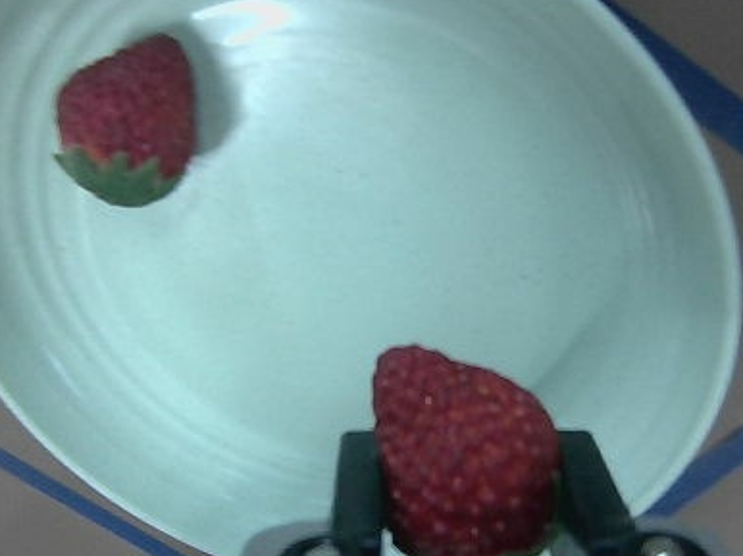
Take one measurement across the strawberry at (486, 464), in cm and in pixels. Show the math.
Actual size ≈ 2.7 cm
Edges: (382, 464), (559, 464)
Apparent size = 559 − 382 = 177 px
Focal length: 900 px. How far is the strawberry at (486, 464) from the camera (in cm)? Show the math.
Depth = focal length × actual size ÷ apparent size = 900 × 2.7 ÷ 177 = 13.7 cm
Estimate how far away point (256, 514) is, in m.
0.270
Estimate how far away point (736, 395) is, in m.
0.236
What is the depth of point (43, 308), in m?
0.246
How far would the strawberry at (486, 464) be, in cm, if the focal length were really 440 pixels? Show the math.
Depth = focal length × actual size ÷ apparent size = 440 × 2.7 ÷ 177 = 6.7 cm
